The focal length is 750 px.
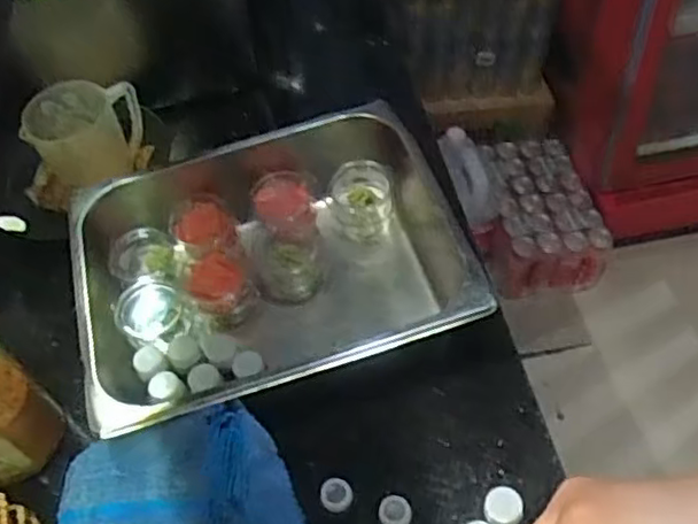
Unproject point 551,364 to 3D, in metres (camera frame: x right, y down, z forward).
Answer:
(0.434, 0.220, 1.598)

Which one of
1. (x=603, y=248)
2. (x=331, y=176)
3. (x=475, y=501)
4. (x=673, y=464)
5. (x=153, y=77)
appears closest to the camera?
(x=475, y=501)

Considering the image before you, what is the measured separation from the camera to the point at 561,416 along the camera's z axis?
153.6 cm

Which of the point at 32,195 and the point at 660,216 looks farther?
the point at 660,216

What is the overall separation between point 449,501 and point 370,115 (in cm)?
35.6

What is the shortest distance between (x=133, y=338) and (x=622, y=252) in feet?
4.439

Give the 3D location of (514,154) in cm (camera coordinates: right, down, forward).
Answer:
(40.4, -26.1, 181.6)

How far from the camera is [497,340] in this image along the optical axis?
25.20 inches

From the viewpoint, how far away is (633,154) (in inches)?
64.89

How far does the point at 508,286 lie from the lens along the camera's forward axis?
1.665 m

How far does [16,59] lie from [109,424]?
1.526 feet

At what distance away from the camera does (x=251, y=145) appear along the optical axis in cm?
74.1

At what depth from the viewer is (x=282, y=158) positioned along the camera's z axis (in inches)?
29.87

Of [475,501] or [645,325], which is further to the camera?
[645,325]

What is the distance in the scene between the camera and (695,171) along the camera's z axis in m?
1.684

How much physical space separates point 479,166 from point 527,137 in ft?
0.627

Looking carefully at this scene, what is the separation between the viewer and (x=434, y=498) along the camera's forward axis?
585mm

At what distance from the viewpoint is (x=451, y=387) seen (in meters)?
0.627

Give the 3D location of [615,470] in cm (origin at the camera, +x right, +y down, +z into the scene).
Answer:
(53.7, 41.9, 150.2)

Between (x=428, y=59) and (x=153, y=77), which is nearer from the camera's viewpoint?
(x=153, y=77)

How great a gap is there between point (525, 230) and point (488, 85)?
0.362 m

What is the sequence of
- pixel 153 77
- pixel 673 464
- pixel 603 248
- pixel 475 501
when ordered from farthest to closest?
pixel 603 248 > pixel 673 464 > pixel 153 77 > pixel 475 501

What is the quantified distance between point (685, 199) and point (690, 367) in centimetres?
39.0
